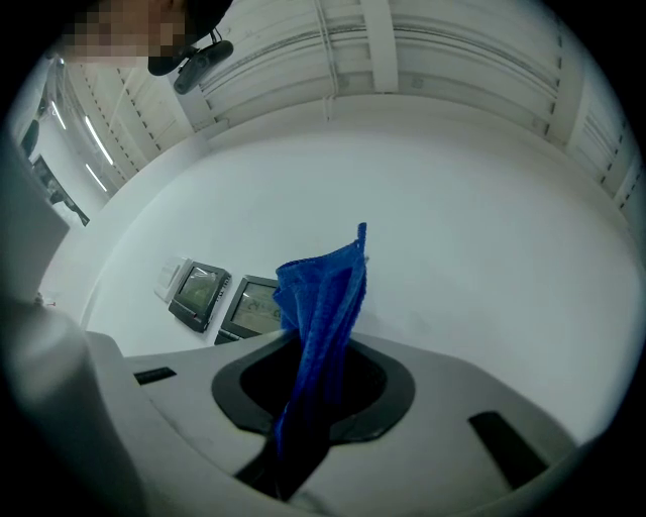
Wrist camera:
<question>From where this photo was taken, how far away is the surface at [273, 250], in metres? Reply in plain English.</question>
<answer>The camera is separated from the surface at [273, 250] by 0.20 metres.</answer>
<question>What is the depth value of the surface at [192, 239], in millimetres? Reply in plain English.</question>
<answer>The surface at [192, 239] has a depth from the camera of 260 millimetres.</answer>
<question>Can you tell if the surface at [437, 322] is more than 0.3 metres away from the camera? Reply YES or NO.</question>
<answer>NO.</answer>
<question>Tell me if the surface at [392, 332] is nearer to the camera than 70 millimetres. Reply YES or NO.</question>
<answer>NO.</answer>
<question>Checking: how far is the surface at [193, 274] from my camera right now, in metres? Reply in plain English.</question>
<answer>From the lens, the surface at [193, 274] is about 0.19 metres away.</answer>
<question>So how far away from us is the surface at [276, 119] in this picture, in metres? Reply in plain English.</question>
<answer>The z-distance from the camera to the surface at [276, 119] is 0.74 metres.</answer>
